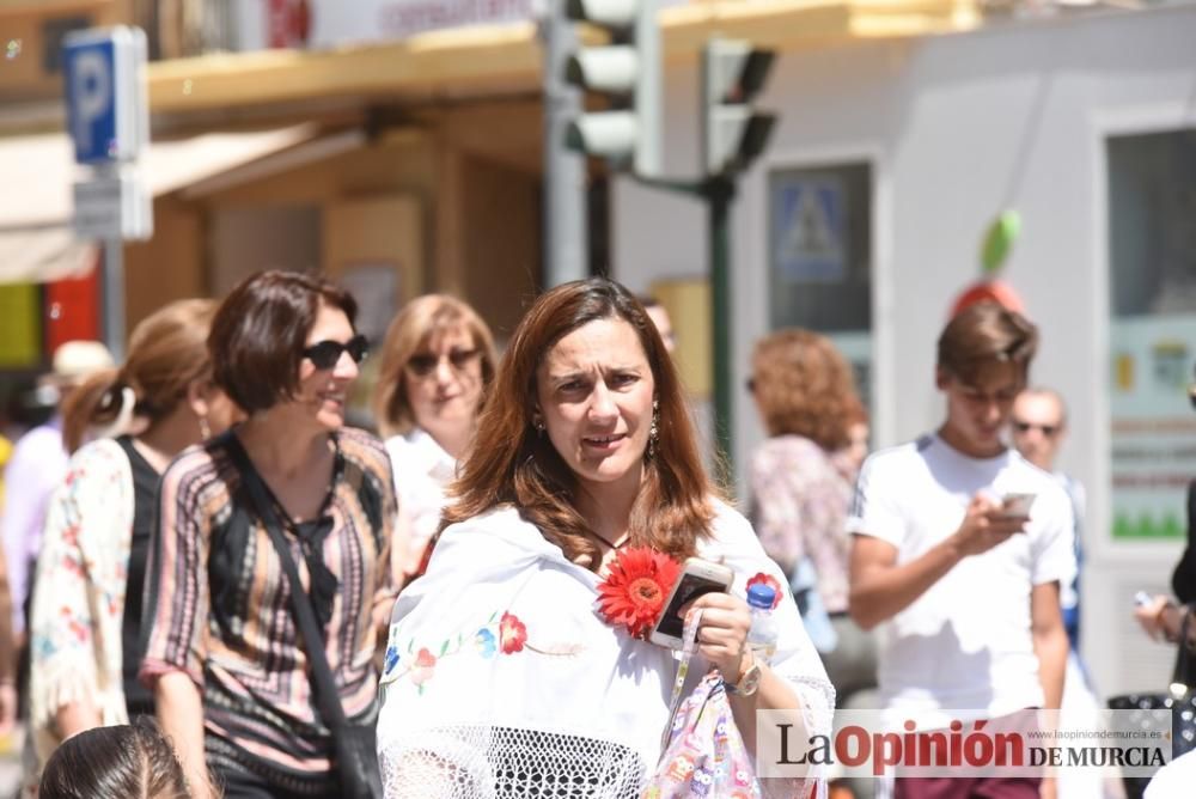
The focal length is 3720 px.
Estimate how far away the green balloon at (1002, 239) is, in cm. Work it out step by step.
Endpoints: (1012, 209), (984, 276)
Actual size ≈ 42.6 cm
Apparent size = √((1012 - 984)² + (276 - 209)²) = 73 px
Distance from the camera = focal length · actual size / apparent size = 3720 · 42.6 / 73 = 2170.8 cm
